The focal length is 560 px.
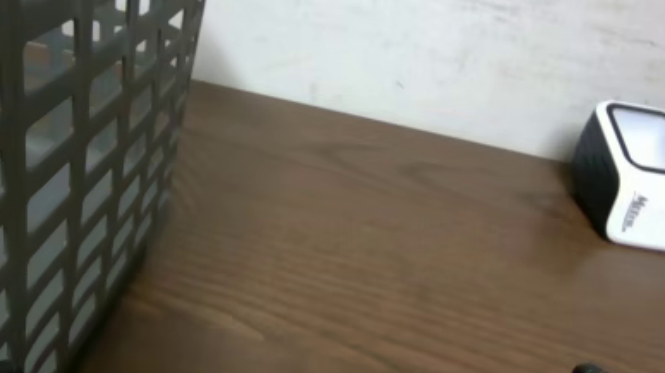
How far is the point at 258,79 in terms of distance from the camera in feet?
2.042

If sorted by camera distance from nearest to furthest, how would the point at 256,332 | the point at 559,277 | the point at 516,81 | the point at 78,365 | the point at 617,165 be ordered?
the point at 78,365 → the point at 256,332 → the point at 559,277 → the point at 617,165 → the point at 516,81

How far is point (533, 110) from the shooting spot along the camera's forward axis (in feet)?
1.979

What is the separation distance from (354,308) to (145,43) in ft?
0.741

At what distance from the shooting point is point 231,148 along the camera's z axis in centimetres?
50.7

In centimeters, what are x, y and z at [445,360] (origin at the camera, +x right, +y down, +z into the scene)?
(6.8, 10.5, 34.1)

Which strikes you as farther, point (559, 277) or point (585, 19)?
point (585, 19)

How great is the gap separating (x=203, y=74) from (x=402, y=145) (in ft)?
0.780

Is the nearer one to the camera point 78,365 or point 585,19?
point 78,365

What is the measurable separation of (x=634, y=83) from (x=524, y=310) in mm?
310

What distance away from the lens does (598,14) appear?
21.67 inches

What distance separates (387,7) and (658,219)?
1.020 ft

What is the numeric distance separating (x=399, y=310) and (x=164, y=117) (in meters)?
0.201

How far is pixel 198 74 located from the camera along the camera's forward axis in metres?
0.627

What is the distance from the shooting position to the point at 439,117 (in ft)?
2.032

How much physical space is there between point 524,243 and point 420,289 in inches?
5.01

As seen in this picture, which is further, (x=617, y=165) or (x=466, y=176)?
(x=466, y=176)

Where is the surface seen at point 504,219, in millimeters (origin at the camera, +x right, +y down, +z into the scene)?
(148, 29, 496)

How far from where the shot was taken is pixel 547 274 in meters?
0.440

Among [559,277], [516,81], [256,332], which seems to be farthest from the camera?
[516,81]

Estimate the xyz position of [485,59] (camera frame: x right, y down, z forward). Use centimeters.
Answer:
(15.4, -12.9, 58.3)

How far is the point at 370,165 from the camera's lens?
1.739ft

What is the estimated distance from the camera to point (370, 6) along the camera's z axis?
22.40 inches
